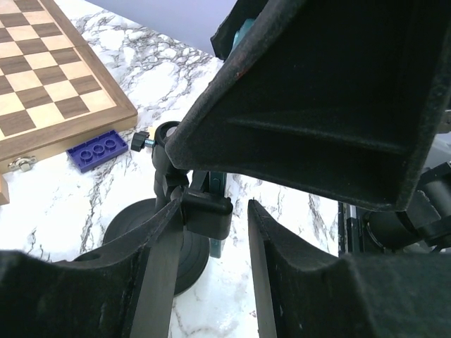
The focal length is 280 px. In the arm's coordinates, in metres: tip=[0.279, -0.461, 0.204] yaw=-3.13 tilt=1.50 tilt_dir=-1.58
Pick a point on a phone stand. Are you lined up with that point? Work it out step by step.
Phone stand: pixel (206, 210)
Where the gripper would land if lowered vertically: (215, 207)
Error right in the picture ≈ -0.008 m
Error up in the picture ≈ -0.010 m
Picture right, in the arm's axes = (cos(yaw), sin(yaw)) = (cos(-3.13), sin(-3.13)) = (-1.000, -0.012)
Picture up, in the arm's axes = (-sin(yaw), cos(yaw)) = (0.012, -1.000)
Move = error right × picture right + error up × picture up = -0.008 × (-1.000, -0.012) + (-0.010) × (0.012, -1.000) = (0.008, 0.010) m
Goal = tip + move = (0.279, -0.461) + (0.008, 0.010) = (0.287, -0.451) m
Length of the move = √(0.008² + 0.010²) = 0.013 m
Lined up (within 0.02 m)? 0.013 < 0.02, so yes
